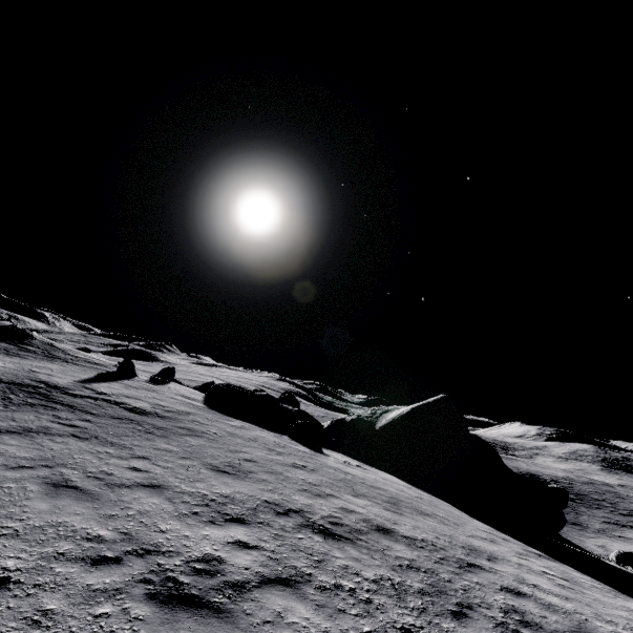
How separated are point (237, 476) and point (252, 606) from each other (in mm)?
5627

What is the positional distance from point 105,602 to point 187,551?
5.24ft

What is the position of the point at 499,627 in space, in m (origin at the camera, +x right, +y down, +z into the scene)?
(3.12, 5.33, 5.76)

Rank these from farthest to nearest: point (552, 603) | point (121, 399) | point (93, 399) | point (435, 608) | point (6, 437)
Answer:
point (121, 399), point (93, 399), point (6, 437), point (552, 603), point (435, 608)

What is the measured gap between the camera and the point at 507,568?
28.9 ft

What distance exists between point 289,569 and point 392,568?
7.78ft

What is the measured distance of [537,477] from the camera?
2215 inches

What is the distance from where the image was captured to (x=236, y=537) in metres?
6.59

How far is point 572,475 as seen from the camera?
223 ft

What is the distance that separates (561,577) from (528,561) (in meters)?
0.87

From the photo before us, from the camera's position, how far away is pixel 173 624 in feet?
13.6

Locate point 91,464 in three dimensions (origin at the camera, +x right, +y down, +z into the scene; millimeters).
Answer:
(-5612, 3732, 8441)

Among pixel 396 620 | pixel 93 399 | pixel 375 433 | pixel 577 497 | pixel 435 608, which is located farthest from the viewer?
pixel 577 497

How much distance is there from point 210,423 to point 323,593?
12.6 metres

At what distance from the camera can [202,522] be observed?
22.6ft

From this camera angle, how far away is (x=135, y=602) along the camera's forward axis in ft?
14.3

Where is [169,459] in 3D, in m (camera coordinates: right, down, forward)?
(-4.45, 4.37, 10.23)

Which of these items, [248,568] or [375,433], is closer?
[248,568]

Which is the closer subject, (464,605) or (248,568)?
(248,568)

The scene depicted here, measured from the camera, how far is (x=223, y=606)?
15.2ft

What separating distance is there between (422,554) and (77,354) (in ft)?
113

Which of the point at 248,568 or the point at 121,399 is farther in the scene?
the point at 121,399

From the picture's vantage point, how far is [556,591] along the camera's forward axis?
26.6ft
